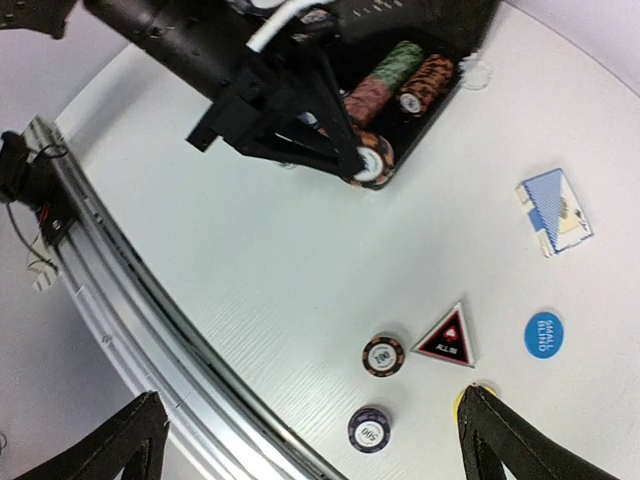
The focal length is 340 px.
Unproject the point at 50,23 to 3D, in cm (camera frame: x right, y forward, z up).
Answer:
(-13.7, 11.8, 11.4)

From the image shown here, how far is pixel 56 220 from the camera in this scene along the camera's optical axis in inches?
16.34

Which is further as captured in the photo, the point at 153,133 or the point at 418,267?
the point at 153,133

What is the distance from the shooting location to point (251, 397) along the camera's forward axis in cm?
33.3

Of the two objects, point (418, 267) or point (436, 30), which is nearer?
point (418, 267)

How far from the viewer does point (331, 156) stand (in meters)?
0.22

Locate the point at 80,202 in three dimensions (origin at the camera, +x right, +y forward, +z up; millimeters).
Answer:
(-346, 430, 57)

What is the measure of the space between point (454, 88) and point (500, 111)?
0.08 meters

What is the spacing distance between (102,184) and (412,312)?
45.7cm

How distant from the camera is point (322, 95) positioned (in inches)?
6.83

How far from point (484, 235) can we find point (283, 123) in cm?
26.2

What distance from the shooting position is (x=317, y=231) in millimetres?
373

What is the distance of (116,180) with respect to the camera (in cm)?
44.0

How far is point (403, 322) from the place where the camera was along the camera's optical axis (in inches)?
13.13

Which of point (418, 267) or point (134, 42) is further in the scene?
point (418, 267)

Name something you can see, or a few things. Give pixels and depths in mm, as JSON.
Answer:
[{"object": "brown chip", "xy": [385, 354], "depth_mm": 316}, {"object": "black triangular marker", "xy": [447, 339], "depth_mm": 316}, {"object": "purple chip", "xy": [369, 429], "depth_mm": 286}, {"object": "blue button", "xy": [542, 335], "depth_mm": 301}, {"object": "blue card deck", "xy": [555, 210], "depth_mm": 318}, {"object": "metal rail", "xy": [151, 320], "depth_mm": 364}]

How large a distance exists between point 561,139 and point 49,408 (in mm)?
791

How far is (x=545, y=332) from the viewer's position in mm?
301
